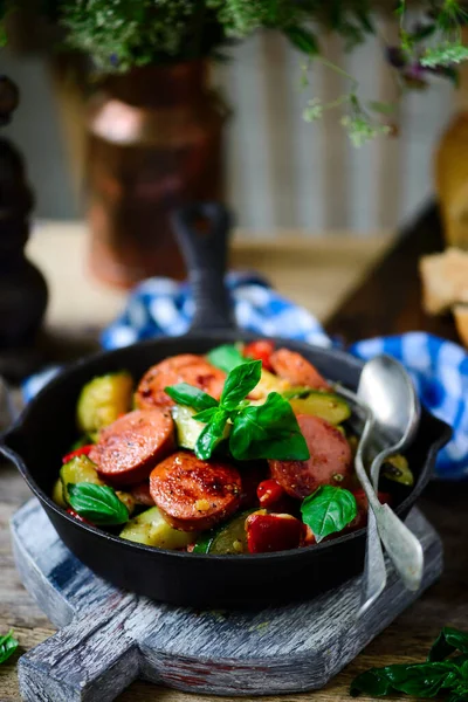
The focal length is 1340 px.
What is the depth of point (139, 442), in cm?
72.5
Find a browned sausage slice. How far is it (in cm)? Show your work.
Position in the image: (194, 491)
Edge pixels: (150, 483), (240, 499)
Span in pixels = sqrt((240 - 150)^2 + (499 - 483)^2) = 91 px
Physical span: about 4.7 cm
Depth = focal length * physical span / span in pixels = 1340 * 4.7 / 91 = 69.2 cm
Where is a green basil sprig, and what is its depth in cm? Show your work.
Position in the image: (245, 419)
Edge pixels: (169, 386), (308, 449)
Span in pixels = sqrt((308 - 169)^2 + (449 - 386)^2) = 153 px
Physical span: about 7.9 cm
Depth = focal length * physical span / span in pixels = 1340 * 7.9 / 153 = 69.2 cm
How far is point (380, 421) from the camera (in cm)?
78.4
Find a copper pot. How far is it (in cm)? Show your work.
Position in the image: (149, 166)
Edge pixels: (121, 286), (174, 66)
Span in pixels = sqrt((174 - 121)^2 + (286 - 66)^2) = 226 px
Physical span: about 17.8 cm
Depth = focal length * physical span / span in pixels = 1340 * 17.8 / 226 = 105.5 cm
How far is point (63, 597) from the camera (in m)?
0.730
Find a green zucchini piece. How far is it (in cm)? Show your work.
Position in the image: (156, 531)
Edge pixels: (125, 524), (193, 539)
Span in pixels = sqrt((193 - 125)^2 + (539 - 524)^2) = 70 px
Physical span: about 3.6 cm
Depth = focal length * physical span / span in pixels = 1340 * 3.6 / 70 = 68.9 cm
